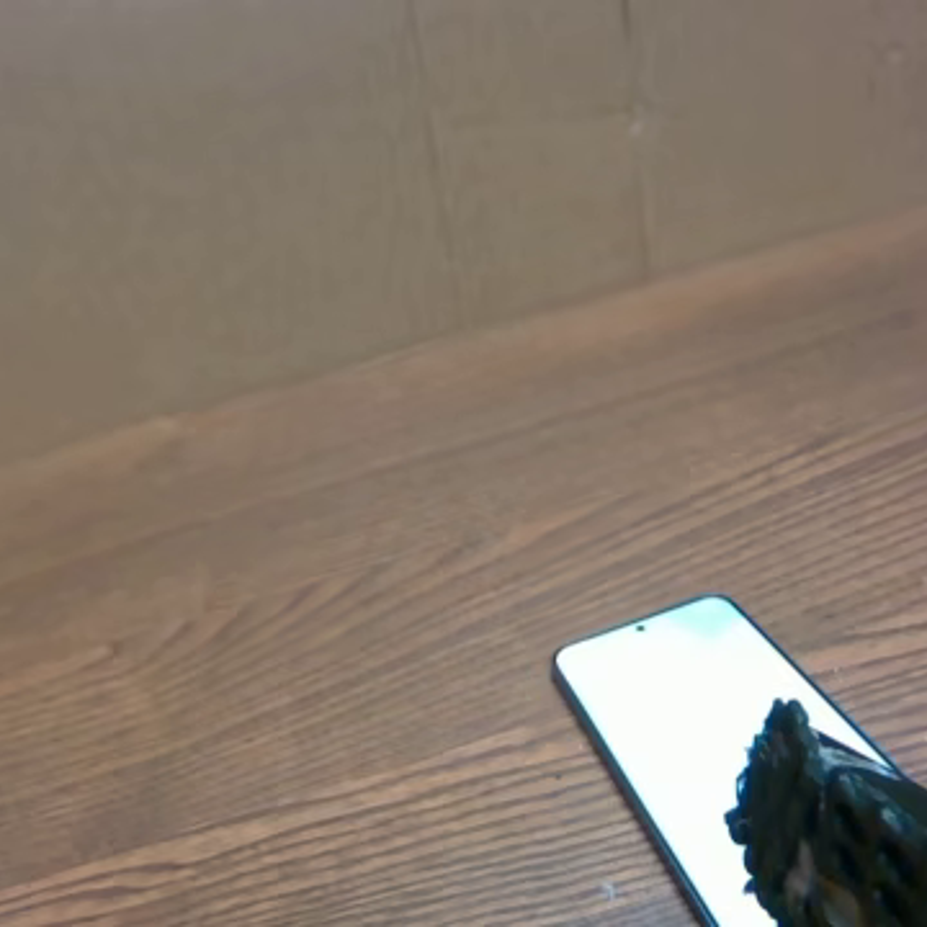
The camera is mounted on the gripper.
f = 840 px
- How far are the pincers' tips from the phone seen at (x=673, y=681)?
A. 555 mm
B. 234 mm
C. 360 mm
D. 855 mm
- B
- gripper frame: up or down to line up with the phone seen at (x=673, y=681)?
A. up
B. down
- B
